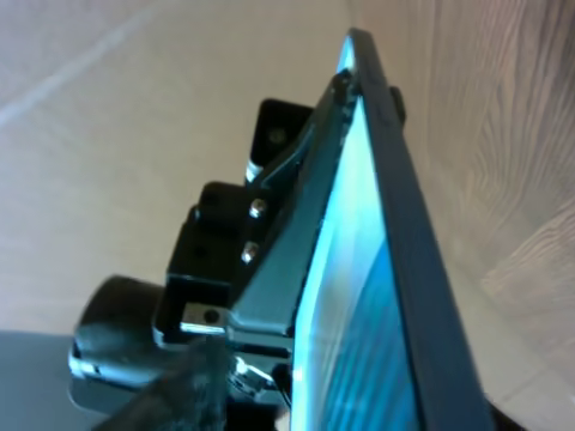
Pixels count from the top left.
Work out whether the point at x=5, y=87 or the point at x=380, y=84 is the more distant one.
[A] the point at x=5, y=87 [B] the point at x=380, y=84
[A]
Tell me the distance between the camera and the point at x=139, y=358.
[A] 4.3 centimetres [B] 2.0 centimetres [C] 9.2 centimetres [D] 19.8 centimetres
[D]
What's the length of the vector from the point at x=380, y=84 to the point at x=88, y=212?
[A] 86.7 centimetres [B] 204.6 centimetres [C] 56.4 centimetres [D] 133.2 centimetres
[C]
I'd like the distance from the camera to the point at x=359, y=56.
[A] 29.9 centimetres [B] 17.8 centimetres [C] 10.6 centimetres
[C]
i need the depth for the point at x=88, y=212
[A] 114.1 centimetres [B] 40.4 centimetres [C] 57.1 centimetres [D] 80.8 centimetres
[C]
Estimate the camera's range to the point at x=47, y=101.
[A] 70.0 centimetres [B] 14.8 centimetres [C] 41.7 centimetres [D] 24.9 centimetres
[C]
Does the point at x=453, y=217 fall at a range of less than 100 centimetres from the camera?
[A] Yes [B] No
[A]
